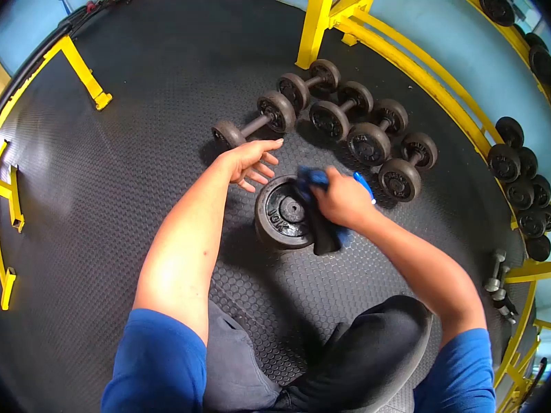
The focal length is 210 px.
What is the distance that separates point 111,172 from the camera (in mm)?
595

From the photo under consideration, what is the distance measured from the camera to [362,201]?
1.006 feet

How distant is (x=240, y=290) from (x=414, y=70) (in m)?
0.967

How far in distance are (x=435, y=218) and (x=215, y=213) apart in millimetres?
805

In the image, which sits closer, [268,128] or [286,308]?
[286,308]

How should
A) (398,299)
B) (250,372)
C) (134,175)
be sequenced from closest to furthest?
(250,372)
(398,299)
(134,175)

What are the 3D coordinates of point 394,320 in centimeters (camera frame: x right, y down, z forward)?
(17.5, 16.9, 24.4)

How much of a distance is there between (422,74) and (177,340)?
0.969m

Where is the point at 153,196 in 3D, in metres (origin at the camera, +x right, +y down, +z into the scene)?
(-0.388, -0.029, 0.593)

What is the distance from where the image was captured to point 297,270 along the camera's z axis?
1.888ft

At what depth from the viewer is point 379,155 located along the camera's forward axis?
23.20 inches

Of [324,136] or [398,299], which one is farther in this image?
[324,136]

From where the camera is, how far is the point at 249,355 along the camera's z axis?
242 millimetres

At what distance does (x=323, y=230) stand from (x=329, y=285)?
273 millimetres

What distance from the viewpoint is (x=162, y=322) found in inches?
5.74

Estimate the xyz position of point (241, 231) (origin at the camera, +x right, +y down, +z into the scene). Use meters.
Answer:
(-0.095, 0.070, 0.592)

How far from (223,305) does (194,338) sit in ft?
1.358

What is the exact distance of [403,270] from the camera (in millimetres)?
254

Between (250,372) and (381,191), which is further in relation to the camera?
(381,191)

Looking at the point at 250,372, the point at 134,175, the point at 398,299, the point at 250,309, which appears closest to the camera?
the point at 250,372

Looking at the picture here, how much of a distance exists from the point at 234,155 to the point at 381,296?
1.969 feet

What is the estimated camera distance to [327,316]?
0.550 metres

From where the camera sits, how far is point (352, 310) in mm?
559
